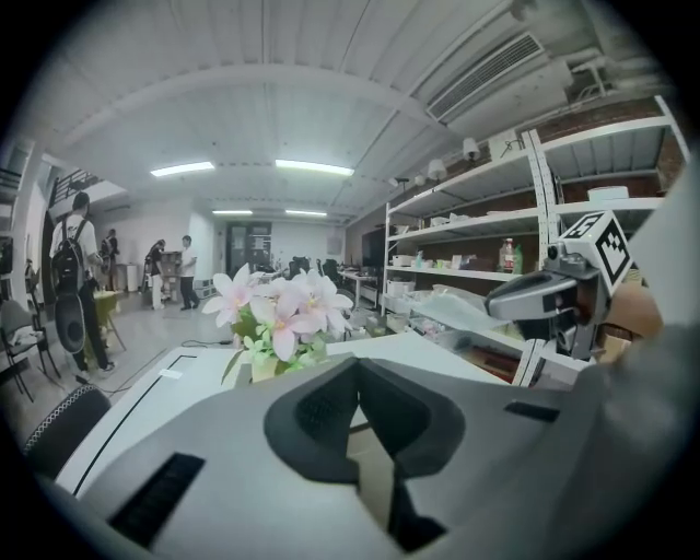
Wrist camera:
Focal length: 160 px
What distance separates pixel (428, 139) from the camera? Give it in metres. Number only. -> 1.73
Give me the range from the camera to pixel (375, 168). Give it in metres. Number only. -> 2.67
What's the range from the camera to pixel (377, 188)? Give it in metres. Number only. -> 3.49
distance from pixel (426, 321) to pixel (428, 139)? Give it in metres. Number only. -> 2.35
How far does the camera sit from pixel (200, 236)? Give it in metres. Number only. -> 3.25
depth check: pixel (323, 210) vs pixel (426, 321), which is farther -> pixel (323, 210)
